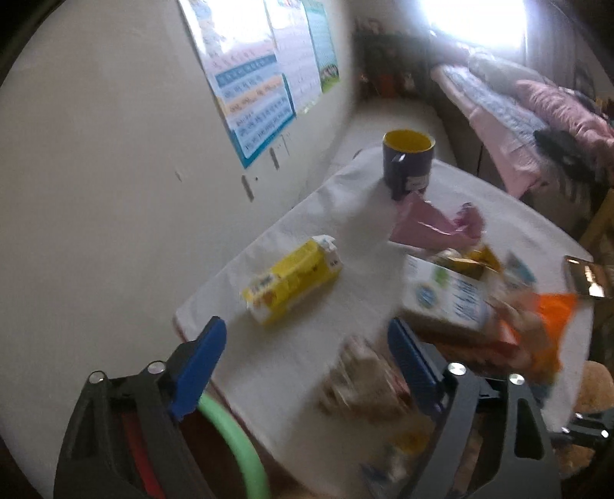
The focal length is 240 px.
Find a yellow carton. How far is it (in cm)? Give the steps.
Location: (312, 264)
Endpoints: (249, 310), (335, 248)
Span in pixels = √((335 - 249)² + (310 - 248)²) = 106 px
True span ≈ 11.9 cm
Distance from the camera = focal length × true span / span in pixels = 240 × 11.9 / 106 = 26.9 cm
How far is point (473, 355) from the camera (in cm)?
16.4
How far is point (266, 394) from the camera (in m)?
0.229
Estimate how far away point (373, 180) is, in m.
0.397
